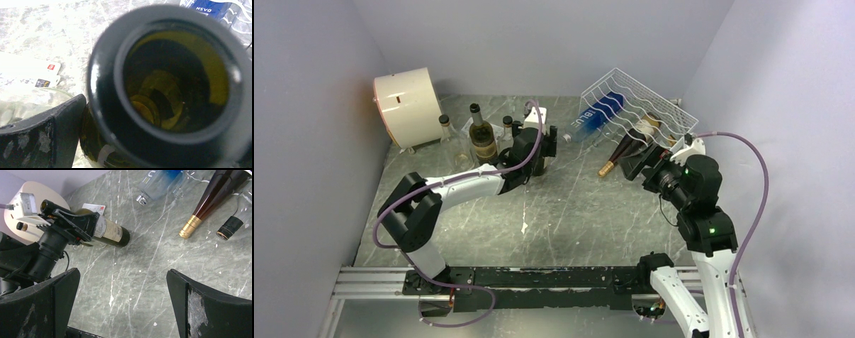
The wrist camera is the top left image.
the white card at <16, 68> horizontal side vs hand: left
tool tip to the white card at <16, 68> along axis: 0.15 meters
